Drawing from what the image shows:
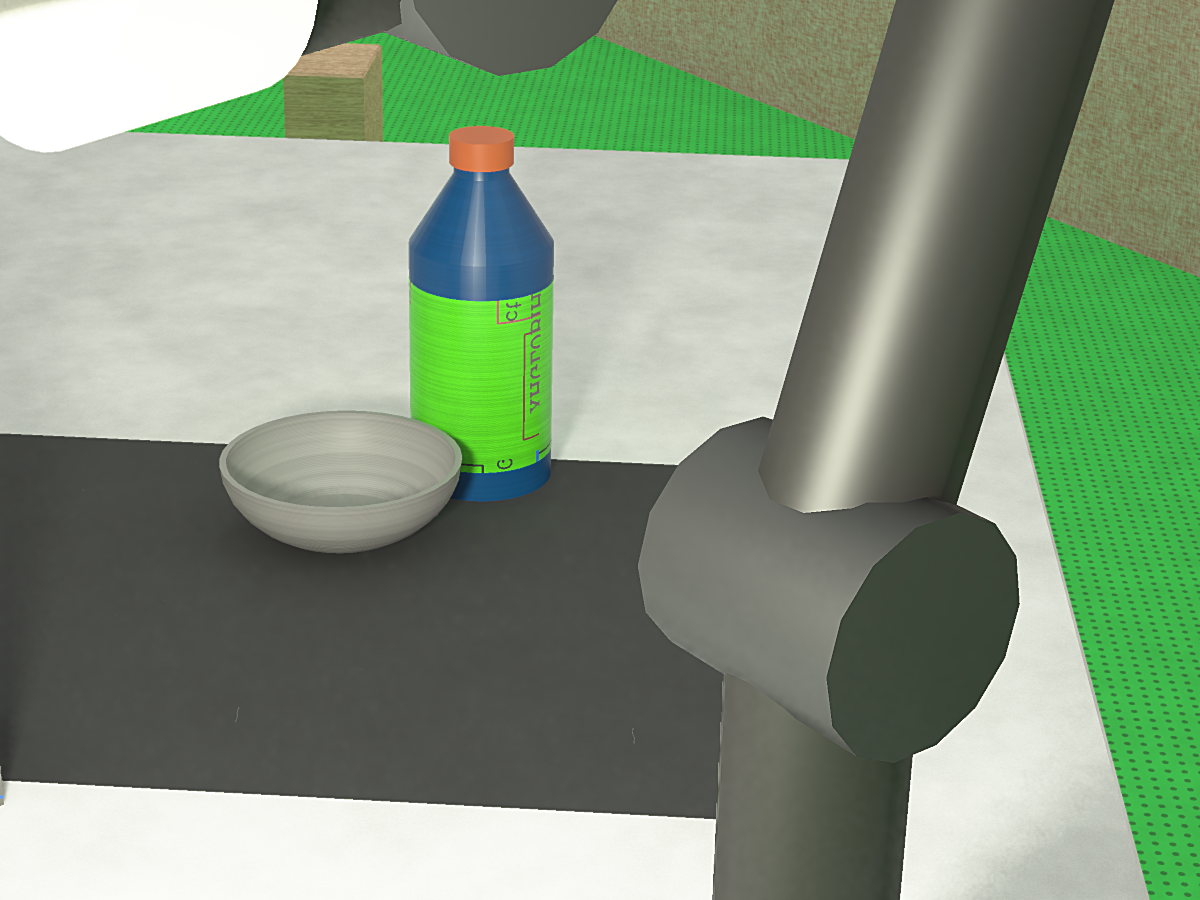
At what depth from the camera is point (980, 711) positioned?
3.150ft

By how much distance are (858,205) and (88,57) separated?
0.681 feet

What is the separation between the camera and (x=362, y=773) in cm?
90.6

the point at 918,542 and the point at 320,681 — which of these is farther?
the point at 320,681

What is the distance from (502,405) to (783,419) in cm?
51.5

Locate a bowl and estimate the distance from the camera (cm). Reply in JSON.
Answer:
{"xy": [341, 477], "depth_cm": 113.0}

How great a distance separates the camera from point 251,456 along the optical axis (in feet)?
3.639

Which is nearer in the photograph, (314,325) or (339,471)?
(339,471)

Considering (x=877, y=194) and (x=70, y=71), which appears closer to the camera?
(x=70, y=71)

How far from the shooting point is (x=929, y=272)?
579 mm

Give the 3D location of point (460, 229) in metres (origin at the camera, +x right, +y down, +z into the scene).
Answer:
(-0.064, -0.101, 1.085)

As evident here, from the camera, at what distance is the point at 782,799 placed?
2.044ft

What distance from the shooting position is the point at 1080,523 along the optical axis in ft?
9.687

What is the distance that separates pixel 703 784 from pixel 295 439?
0.319 meters

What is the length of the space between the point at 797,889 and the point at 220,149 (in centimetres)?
110.6

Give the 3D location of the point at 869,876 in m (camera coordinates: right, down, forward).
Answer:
(0.072, 0.115, 0.636)

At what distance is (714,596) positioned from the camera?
0.608m

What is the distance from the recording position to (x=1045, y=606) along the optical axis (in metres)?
1.045
